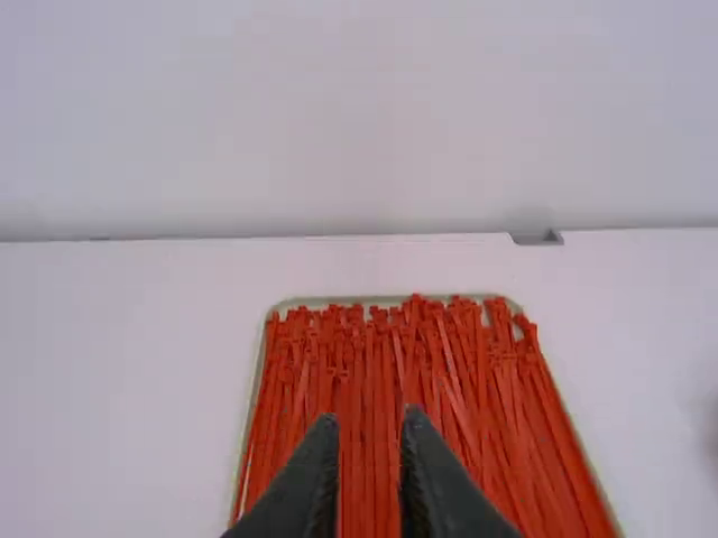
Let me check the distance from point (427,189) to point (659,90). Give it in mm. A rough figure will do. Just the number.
286
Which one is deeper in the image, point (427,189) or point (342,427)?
point (427,189)
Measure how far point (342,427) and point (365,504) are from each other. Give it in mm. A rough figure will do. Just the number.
61
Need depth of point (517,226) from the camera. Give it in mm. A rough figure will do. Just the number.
604
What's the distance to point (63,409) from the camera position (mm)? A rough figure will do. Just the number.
359
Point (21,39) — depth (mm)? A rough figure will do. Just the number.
430
